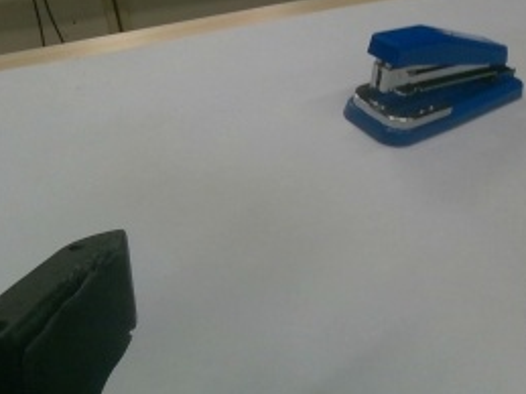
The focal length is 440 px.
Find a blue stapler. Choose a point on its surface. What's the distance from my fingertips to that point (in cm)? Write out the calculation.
Where the fingertips would meet: at (326, 248), depth ≈ 11.4 cm
Blue stapler: at (445, 80), depth ≈ 28.6 cm
Forward = object depth − fingertip depth = 28.6 − 11.4 = 17.2 cm
Right of the fingertips ≈ 9.2 cm
Down from the fingertips ≈ -9.8 cm
Total distance = √(forward² + right² + down²) = √(17.2² + 9.2² + (-9.8)²) = 21.8 cm
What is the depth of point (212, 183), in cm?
24.4
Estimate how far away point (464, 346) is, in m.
0.172
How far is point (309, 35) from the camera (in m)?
0.403
